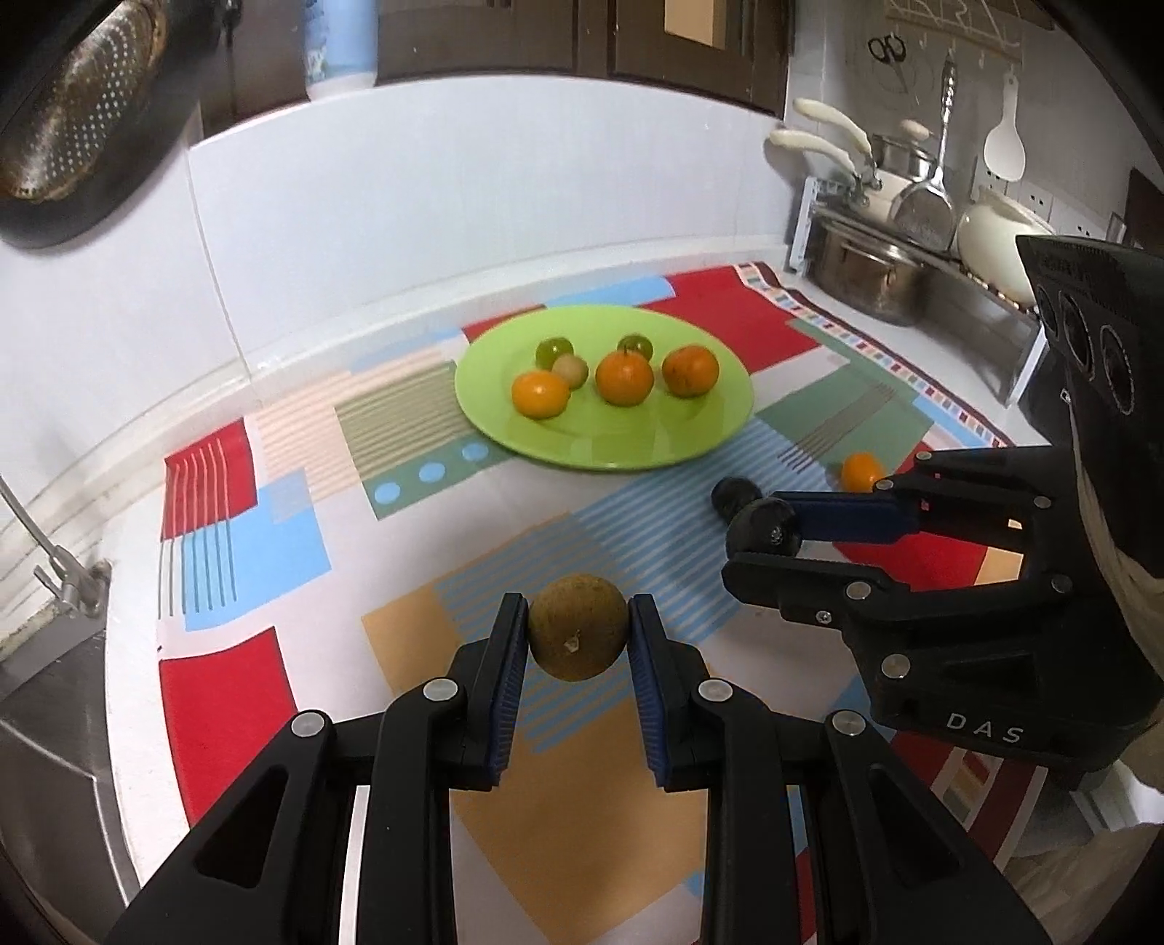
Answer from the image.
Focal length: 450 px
- Does the brown round fruit at pixel (580,624) fail to be farther from the camera than the small orange at pixel (539,395)?
- Yes.
- Does the small orange at pixel (539,395) fall short of being as close to the camera as the brown round fruit at pixel (580,624)?
- Yes.
- If this photo were turned upside down, which would then appear higher in it: the brown round fruit at pixel (580,624) or the small orange at pixel (539,395)?
- The brown round fruit.
